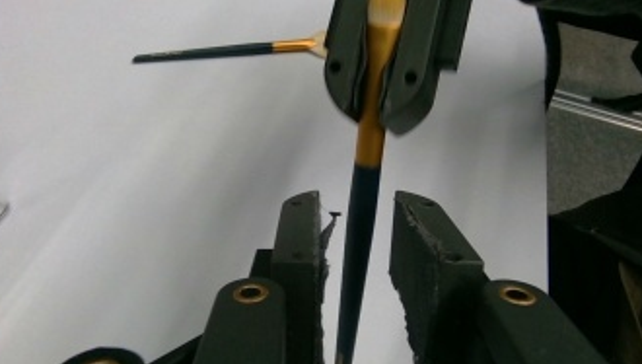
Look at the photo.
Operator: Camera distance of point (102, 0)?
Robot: 37.2 cm.
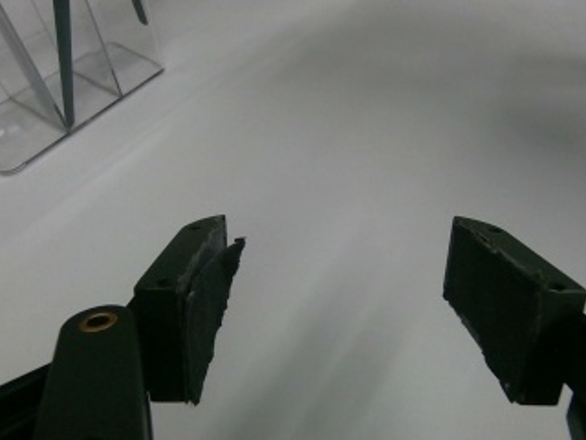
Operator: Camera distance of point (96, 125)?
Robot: 25.1 cm.
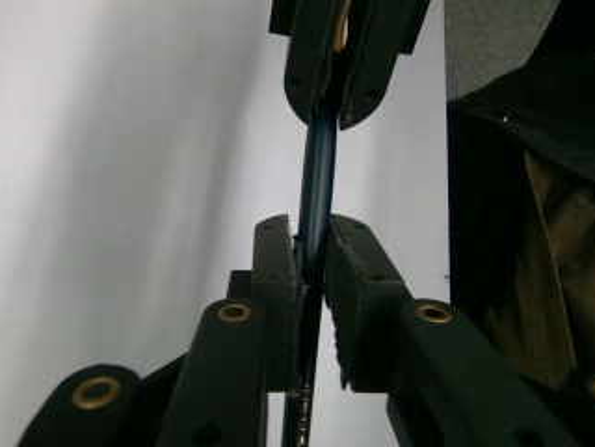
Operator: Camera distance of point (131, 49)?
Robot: 22.3 cm.
